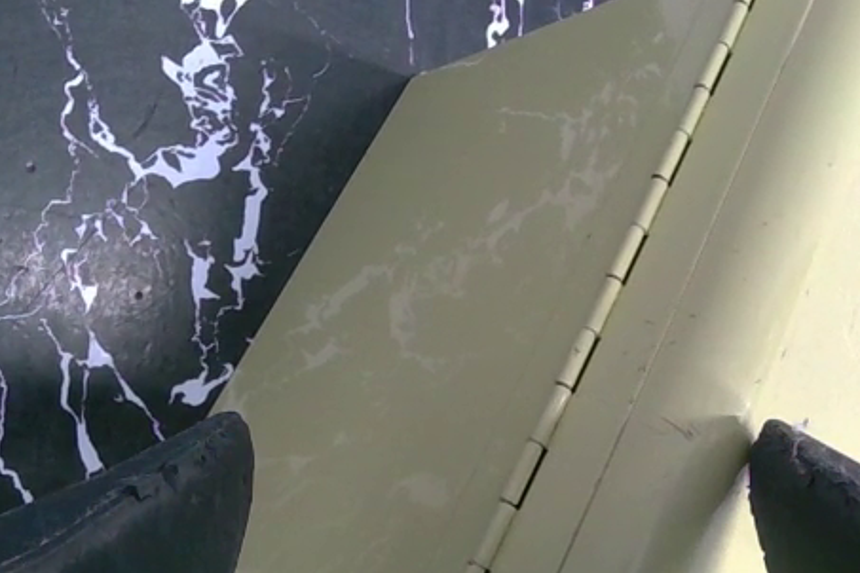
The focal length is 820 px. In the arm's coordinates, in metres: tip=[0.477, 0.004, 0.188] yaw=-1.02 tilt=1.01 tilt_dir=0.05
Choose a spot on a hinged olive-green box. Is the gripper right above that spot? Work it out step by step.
Hinged olive-green box: pixel (781, 213)
Where the gripper would land: (204, 368)
Gap right in the picture ≈ 0.052 m
Gap up in the picture ≈ 0.041 m
Picture right, in the arm's axes = (cos(yaw), sin(yaw)) = (cos(-1.02), sin(-1.02)) = (0.523, -0.852)
Picture up, in the arm's axes = (-sin(yaw), cos(yaw)) = (0.852, 0.523)
Move = gap right × picture right + gap up × picture up = 0.052 × (0.523, -0.852) + 0.041 × (0.852, 0.523) = (0.062, -0.023) m
Goal = tip + move = (0.477, 0.004) + (0.062, -0.023) = (0.539, -0.019) m
Distance to move = √(0.062² + (-0.023)²) = 0.066 m
Lined up (within 0.02 m)? 0.066 ≥ 0.02, so no
